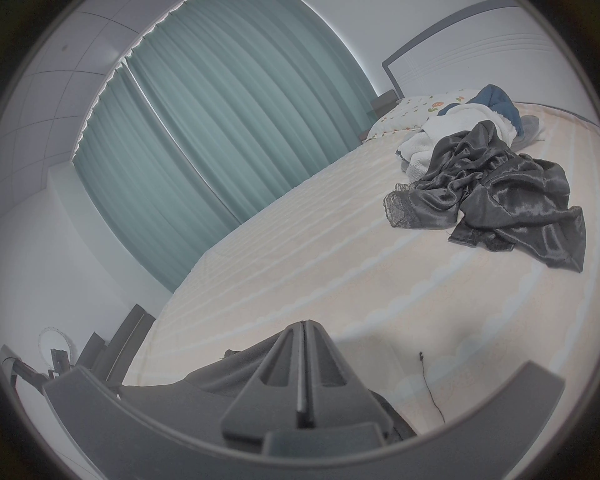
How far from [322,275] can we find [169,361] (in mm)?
477

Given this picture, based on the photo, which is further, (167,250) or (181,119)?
(167,250)

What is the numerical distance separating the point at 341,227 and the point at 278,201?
769 millimetres

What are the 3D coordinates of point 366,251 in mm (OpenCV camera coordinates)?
(105, 17, 245)

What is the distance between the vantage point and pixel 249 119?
1.12 m

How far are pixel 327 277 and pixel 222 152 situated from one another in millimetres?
1462

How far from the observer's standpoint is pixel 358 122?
1.22 m

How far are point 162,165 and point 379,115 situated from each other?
202.9cm

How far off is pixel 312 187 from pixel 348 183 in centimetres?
28.6

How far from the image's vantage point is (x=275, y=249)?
455 millimetres

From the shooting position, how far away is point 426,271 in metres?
0.16

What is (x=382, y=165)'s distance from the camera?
1.527 feet

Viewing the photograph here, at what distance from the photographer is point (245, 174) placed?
4.377 ft

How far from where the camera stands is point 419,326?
122mm

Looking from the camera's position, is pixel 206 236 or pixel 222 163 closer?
pixel 222 163

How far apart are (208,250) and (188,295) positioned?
2.178ft

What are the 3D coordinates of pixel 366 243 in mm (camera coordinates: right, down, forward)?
(111, 6, 256)

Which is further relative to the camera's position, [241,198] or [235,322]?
[241,198]

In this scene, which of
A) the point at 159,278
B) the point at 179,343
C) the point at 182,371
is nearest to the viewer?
the point at 182,371

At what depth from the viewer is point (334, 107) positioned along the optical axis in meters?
1.14

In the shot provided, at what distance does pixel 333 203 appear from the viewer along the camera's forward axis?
1.528 feet

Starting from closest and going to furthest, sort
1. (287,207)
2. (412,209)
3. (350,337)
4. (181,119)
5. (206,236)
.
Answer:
(350,337) → (412,209) → (287,207) → (181,119) → (206,236)

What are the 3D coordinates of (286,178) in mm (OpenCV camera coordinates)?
(-114, -547, 1382)
